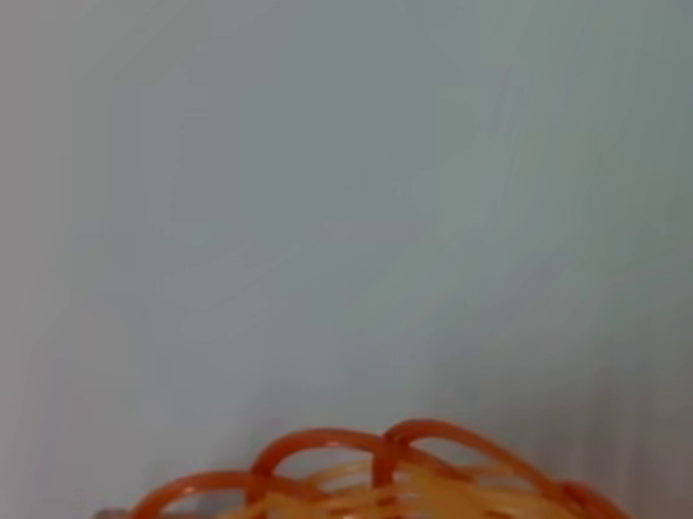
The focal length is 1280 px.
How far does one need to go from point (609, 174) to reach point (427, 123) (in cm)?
6.7

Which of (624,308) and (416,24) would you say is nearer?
(624,308)

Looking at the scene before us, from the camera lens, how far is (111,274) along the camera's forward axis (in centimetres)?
43.7

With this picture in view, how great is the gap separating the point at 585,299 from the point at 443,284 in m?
0.046

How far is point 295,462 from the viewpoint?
0.337 meters

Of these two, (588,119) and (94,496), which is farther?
(94,496)

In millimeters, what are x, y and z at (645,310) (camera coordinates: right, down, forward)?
(62, 11, 264)

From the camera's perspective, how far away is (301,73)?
383 mm

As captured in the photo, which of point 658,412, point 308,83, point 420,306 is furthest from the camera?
point 308,83

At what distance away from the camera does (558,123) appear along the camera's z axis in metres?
0.296

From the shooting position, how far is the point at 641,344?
26.3cm

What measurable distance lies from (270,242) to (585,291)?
4.80 inches

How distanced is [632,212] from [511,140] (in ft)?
0.147

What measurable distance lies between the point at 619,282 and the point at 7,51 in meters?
0.354

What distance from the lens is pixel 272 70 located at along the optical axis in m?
0.395

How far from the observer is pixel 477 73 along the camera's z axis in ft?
1.058

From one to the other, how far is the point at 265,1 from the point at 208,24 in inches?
1.25

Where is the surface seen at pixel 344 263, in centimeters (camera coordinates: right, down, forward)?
(-0.1, 0.1, 34.5)

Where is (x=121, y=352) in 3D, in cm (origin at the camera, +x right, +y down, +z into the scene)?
(-7.0, 2.9, 42.0)

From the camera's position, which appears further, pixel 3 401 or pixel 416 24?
pixel 3 401

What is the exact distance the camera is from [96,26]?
49.4 centimetres

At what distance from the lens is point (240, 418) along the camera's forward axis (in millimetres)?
363

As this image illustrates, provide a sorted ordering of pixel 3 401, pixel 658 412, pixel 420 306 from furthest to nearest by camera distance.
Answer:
pixel 3 401 → pixel 420 306 → pixel 658 412
